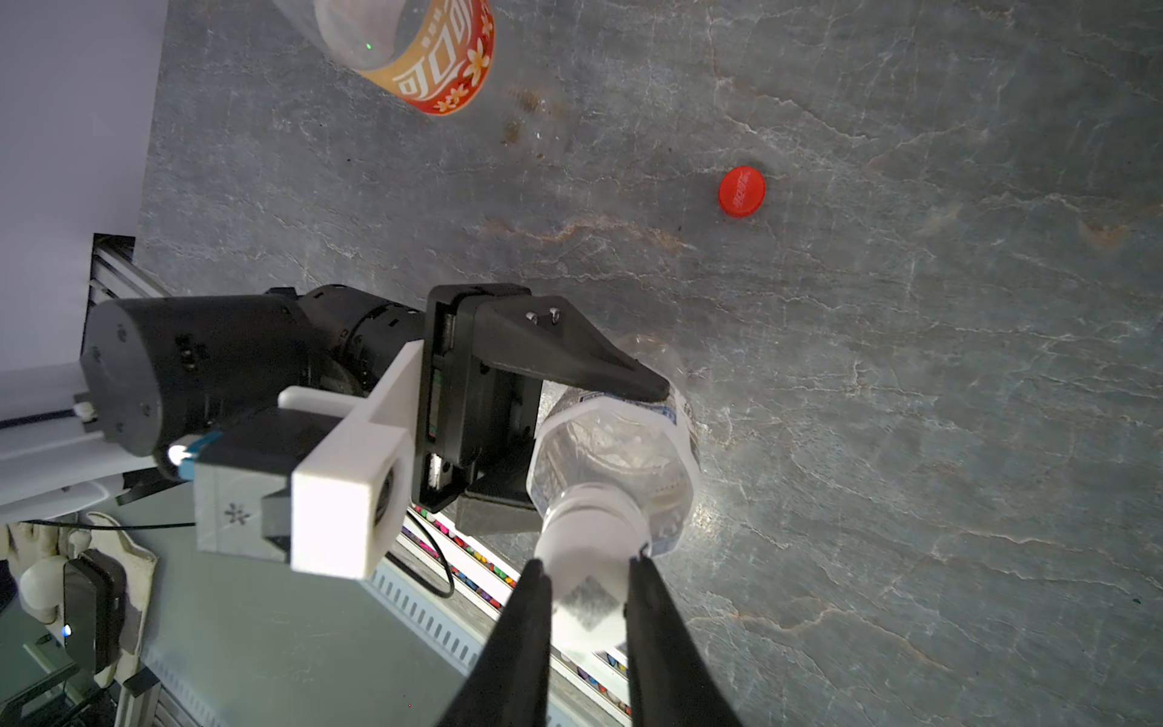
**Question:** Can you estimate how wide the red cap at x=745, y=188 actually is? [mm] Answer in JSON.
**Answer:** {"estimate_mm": 28}

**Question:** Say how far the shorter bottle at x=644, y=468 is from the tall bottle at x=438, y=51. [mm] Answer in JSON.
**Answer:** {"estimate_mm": 180}

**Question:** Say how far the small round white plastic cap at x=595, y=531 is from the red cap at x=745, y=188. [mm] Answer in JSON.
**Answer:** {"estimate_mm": 238}

